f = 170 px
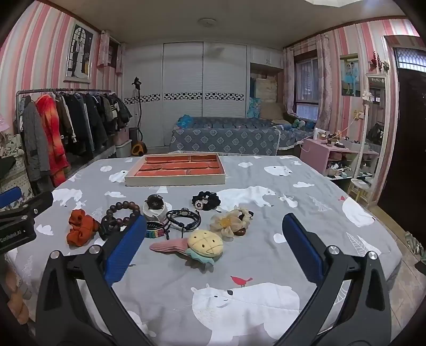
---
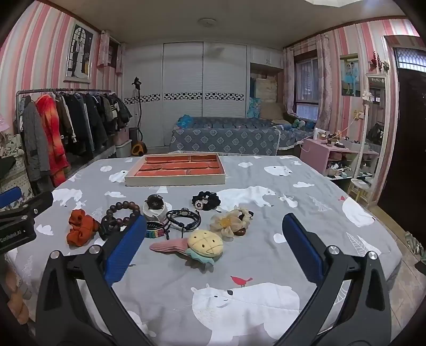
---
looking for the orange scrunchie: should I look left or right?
left
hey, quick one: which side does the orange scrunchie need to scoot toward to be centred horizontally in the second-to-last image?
right
